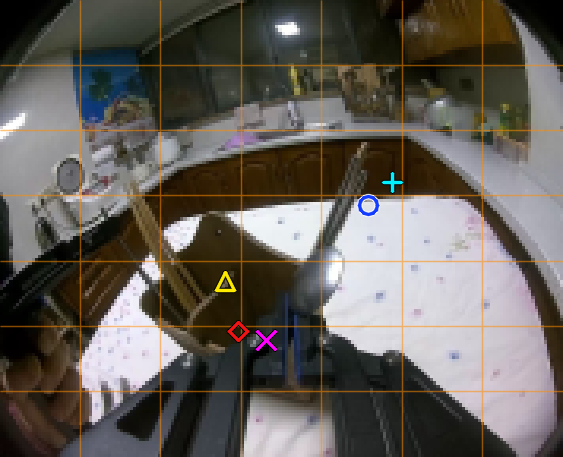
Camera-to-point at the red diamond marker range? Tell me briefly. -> Roughly 17.6 cm from the viewpoint.
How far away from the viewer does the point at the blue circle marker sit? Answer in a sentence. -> The camera is 43.7 cm from the point at the blue circle marker.
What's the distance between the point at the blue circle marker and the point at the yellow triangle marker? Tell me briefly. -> About 36.9 cm, straight-line.
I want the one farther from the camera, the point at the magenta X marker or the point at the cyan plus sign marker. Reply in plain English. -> Looks like the point at the cyan plus sign marker.
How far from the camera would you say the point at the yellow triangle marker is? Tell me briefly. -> About 16.6 cm from the camera.
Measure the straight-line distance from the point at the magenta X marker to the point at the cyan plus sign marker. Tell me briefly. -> Roughly 121.3 cm in a straight line.
